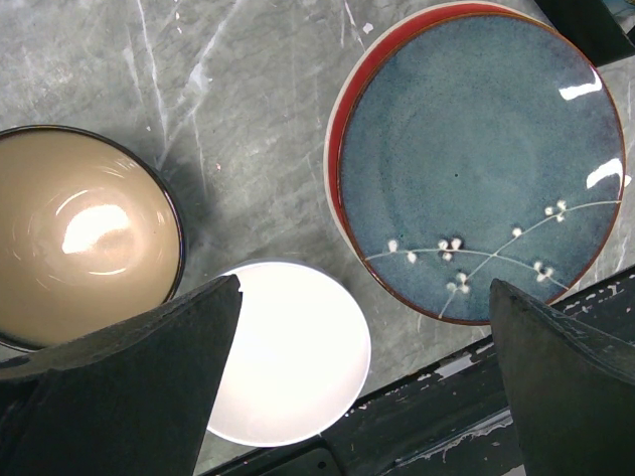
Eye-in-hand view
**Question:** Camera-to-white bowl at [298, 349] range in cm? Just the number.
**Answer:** 28.3

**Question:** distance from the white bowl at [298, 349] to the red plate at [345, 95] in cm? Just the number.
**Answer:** 16.7

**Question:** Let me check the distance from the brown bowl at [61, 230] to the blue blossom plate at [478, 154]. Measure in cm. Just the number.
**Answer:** 28.1

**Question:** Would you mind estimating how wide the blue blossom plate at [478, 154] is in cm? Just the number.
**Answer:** 22.1

